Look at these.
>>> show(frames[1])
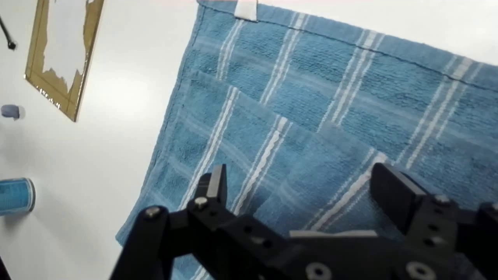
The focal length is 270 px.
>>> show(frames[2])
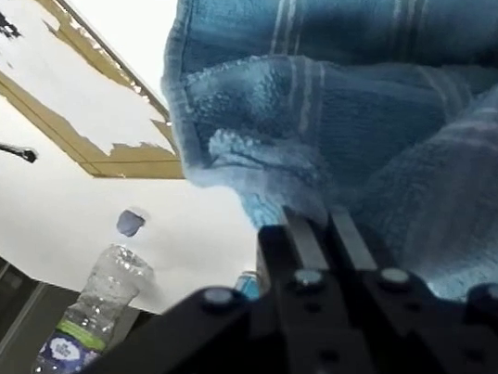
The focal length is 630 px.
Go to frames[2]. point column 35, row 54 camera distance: 48 centimetres
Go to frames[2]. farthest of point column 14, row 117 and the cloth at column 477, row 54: point column 14, row 117
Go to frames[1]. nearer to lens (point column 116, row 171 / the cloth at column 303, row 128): the cloth at column 303, row 128
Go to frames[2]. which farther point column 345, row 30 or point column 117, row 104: point column 117, row 104
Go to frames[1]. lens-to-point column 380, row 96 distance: 18 centimetres
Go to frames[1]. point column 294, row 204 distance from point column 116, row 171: 26 centimetres
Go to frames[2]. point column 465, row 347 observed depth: 10 centimetres
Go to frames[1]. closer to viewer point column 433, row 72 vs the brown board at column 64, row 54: point column 433, row 72
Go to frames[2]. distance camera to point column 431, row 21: 28 centimetres
